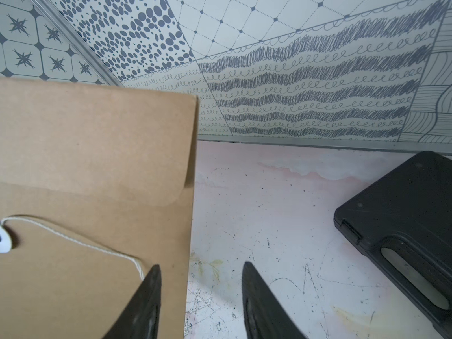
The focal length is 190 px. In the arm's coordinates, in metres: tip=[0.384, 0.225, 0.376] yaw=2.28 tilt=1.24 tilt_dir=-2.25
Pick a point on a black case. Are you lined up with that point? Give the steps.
Black case: at (411, 214)
Going straight down, the gripper lands at: (291, 328)
Gap right in the picture ≈ 0.216 m
Gap up in the picture ≈ 0.118 m
Picture right, in the arm's axes = (cos(yaw), sin(yaw)) = (cos(2.28), sin(2.28)) = (-0.651, 0.759)
Picture up, in the arm's axes = (-sin(yaw), cos(yaw)) = (-0.759, -0.651)
Move = gap right × picture right + gap up × picture up = 0.216 × (-0.651, 0.759) + 0.118 × (-0.759, -0.651) = (-0.230, 0.087) m
Goal = tip + move = (0.384, 0.225) + (-0.230, 0.087) = (0.154, 0.312) m
Length of the move = √((-0.230)² + 0.087²) = 0.246 m
Lined up (within 0.02 m)? 0.246 ≥ 0.02, so no
